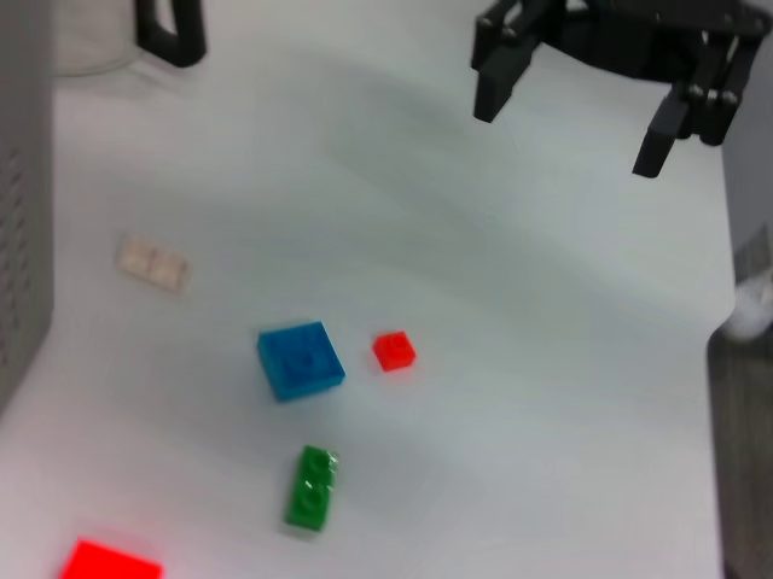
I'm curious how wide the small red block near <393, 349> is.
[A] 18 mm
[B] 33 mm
[A]
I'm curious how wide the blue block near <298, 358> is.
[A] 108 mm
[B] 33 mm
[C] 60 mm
[B]
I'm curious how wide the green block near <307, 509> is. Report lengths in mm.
15 mm.
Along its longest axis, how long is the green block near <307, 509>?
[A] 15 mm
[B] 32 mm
[B]
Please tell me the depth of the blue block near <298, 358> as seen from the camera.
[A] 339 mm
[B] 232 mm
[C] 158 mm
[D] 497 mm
[A]
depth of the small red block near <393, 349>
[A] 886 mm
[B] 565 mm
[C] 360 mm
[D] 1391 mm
[C]
